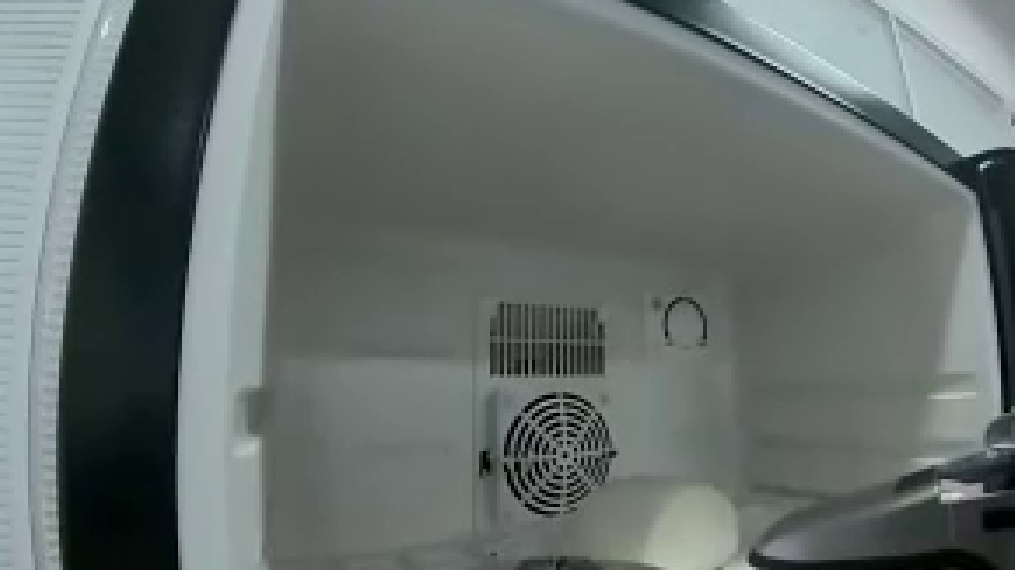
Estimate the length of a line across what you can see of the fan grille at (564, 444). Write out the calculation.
True size ≈ 7.9 cm
Opposite edges: (513, 495), (600, 409)
Size in pixels = √((600 - 513)² + (495 - 409)²) = 122 px
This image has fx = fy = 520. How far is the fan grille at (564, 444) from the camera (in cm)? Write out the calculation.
Distance = focal length · true size / size in pixels = 520 · 7.9 / 122 = 33.7 cm
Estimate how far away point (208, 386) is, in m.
0.080
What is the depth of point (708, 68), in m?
0.155
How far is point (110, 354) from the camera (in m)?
0.071
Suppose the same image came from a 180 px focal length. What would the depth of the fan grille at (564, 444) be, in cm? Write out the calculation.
Distance = focal length · true size / size in pixels = 180 · 7.9 / 122 = 11.7 cm
